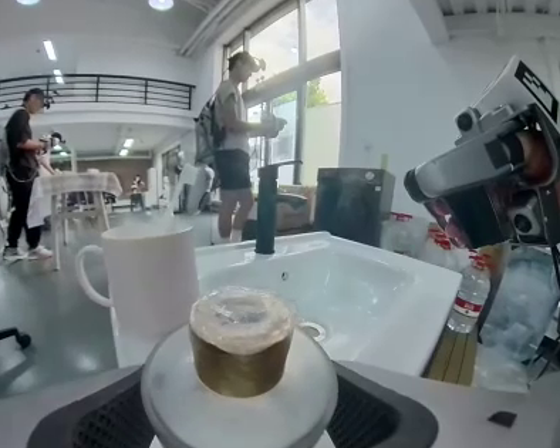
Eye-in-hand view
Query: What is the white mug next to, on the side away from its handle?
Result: The white sink.
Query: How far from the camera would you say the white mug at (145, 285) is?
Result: 0.14 m
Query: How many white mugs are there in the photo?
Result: There is one white mug.
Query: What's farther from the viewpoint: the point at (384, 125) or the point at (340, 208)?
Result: the point at (384, 125)
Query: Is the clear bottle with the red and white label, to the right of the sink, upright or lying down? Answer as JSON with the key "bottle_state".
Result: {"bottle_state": "upright"}
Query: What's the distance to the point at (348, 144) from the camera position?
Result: 2.63 m
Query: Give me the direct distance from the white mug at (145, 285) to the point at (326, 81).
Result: 3.75 m
